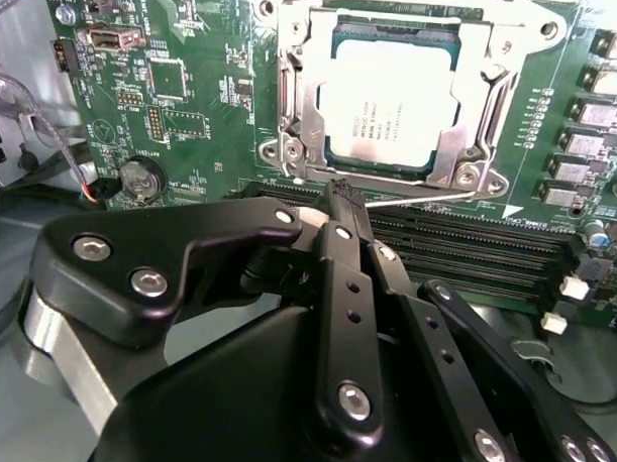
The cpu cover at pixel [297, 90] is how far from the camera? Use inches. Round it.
I'd say 6 inches.
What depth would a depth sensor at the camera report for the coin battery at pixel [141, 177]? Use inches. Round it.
The depth is 8 inches.
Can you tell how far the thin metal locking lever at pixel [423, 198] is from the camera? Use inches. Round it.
I'd say 6 inches.
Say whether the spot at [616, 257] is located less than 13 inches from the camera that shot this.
Yep.
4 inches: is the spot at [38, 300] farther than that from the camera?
Nope.
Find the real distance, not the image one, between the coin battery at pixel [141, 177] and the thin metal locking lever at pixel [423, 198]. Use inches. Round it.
About 5 inches apart.
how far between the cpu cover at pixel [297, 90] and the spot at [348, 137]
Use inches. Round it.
~1 inch
